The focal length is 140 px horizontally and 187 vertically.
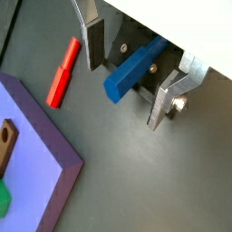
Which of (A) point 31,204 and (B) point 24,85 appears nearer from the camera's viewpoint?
(A) point 31,204

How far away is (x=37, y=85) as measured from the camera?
299mm

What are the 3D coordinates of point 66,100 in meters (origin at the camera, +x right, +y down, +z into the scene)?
(-0.087, -0.024, 0.265)

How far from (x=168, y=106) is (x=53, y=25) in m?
0.28

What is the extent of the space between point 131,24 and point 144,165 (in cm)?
15.6

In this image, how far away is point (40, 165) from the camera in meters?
0.21

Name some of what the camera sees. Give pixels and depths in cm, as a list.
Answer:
- red peg (64, 71): 24.8 cm

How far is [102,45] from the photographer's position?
6.54 inches

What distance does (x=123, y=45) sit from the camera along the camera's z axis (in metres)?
0.21

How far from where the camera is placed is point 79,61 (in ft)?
0.84

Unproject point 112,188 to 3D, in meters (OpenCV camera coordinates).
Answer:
(-0.001, 0.083, 0.219)

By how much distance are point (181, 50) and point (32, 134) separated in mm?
233

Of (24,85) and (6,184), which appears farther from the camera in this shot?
(24,85)

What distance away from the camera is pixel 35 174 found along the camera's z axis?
0.21 m

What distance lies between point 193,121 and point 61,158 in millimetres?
185

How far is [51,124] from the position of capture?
0.859ft

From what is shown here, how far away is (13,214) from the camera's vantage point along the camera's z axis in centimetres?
22.9

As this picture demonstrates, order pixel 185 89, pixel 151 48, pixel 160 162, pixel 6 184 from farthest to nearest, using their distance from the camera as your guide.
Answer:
pixel 6 184 > pixel 160 162 > pixel 151 48 > pixel 185 89
